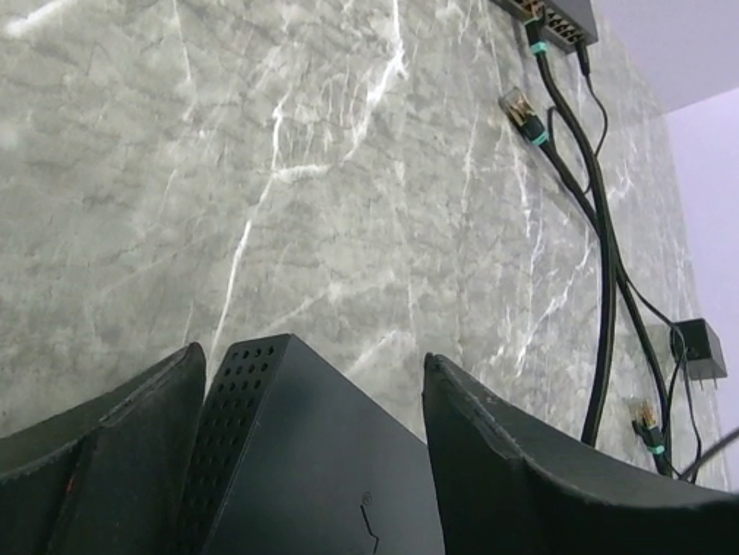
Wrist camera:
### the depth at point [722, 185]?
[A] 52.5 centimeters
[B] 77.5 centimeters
[B] 77.5 centimeters

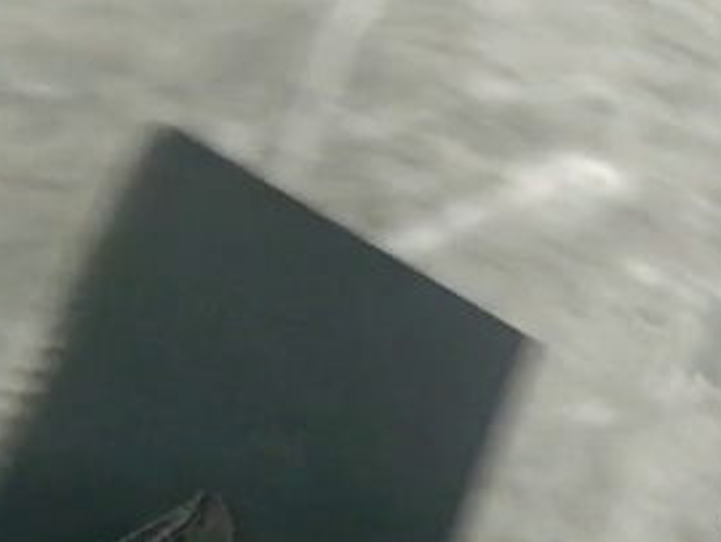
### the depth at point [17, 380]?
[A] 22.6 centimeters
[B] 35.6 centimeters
[A] 22.6 centimeters

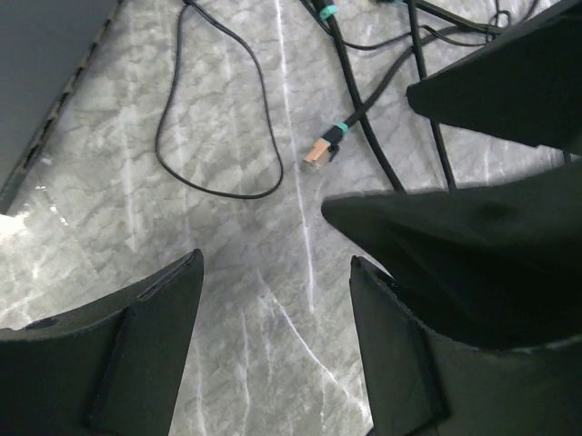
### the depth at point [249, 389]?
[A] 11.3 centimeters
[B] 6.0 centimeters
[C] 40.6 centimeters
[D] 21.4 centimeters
[D] 21.4 centimeters

